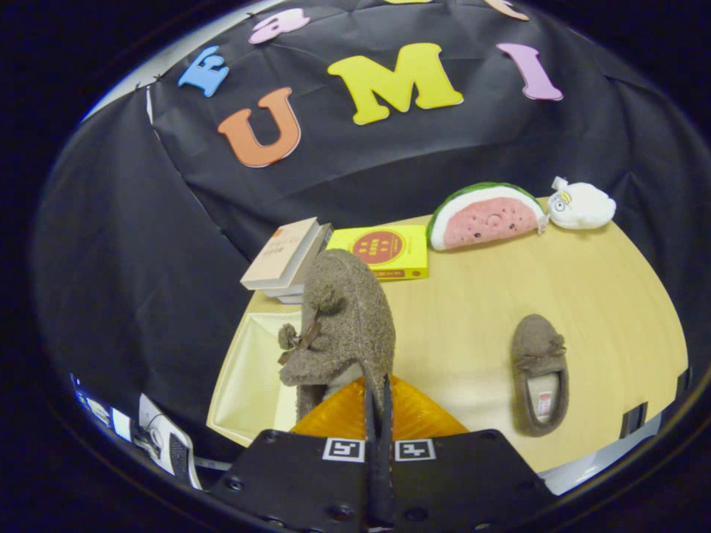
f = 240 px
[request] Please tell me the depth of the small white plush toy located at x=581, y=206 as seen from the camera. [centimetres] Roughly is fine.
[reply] 36 centimetres
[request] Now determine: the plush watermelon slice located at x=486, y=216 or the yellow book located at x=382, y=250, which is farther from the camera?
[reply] the yellow book
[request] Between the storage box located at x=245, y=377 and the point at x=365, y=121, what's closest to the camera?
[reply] the storage box located at x=245, y=377
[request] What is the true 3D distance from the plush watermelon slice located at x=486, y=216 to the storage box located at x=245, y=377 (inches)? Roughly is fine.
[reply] 25 inches
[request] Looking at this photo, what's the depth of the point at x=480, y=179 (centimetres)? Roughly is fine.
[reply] 69 centimetres
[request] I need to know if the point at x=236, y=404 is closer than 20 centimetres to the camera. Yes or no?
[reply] no
